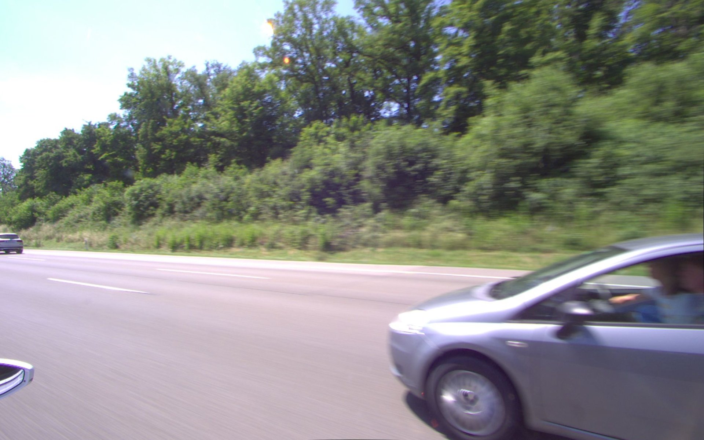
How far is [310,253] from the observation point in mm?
23118

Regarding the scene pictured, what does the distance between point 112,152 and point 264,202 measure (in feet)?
135

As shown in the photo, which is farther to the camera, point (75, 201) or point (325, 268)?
point (75, 201)

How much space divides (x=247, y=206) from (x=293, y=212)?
5.97 m

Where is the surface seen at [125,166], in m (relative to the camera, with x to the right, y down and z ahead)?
(-35.75, -9.15, 56.68)

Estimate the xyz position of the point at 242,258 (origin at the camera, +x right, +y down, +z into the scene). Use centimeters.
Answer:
(-685, 189, 2240)

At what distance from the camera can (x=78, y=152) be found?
58.3 m

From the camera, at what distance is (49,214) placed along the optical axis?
53.7m

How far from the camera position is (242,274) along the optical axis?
1317 cm

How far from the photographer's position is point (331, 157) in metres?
27.9

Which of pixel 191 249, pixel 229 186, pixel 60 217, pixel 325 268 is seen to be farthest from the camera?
pixel 60 217

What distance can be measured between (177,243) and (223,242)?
5382 millimetres

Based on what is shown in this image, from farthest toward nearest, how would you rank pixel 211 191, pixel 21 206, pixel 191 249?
pixel 21 206 → pixel 211 191 → pixel 191 249

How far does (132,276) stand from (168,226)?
2388 centimetres

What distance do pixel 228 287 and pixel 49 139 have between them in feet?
230

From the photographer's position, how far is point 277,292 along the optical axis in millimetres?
9146

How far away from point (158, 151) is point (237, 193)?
27240 millimetres

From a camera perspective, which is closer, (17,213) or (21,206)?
(17,213)

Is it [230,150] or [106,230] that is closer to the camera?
[106,230]

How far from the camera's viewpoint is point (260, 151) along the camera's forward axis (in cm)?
4866

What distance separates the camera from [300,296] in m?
8.46

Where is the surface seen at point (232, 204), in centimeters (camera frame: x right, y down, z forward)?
(-1038, -190, 3120)

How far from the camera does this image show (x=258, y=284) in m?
10.4
